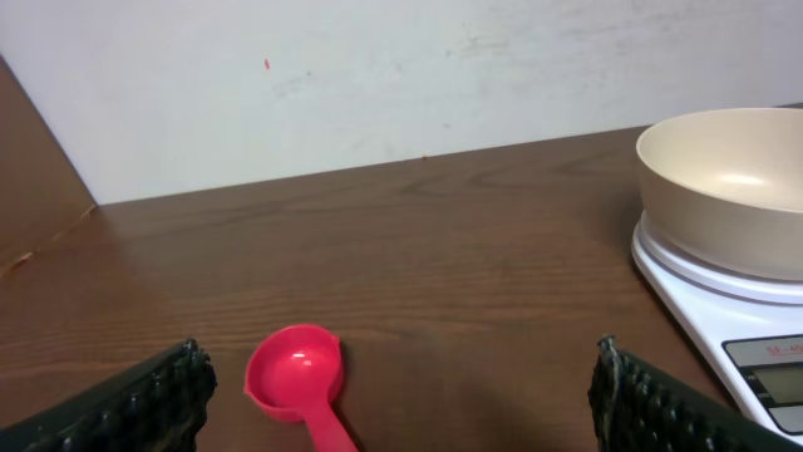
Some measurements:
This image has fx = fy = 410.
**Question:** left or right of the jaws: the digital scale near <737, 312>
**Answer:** right

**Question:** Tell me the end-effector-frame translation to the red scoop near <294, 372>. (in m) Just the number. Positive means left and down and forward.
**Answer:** (0.08, 0.15, 0.15)

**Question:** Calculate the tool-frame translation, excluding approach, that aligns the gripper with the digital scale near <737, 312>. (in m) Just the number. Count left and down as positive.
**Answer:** (-0.21, 0.09)

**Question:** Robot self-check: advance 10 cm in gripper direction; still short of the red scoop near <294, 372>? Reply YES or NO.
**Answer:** YES

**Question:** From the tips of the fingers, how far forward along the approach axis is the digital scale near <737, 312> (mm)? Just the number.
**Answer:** 139

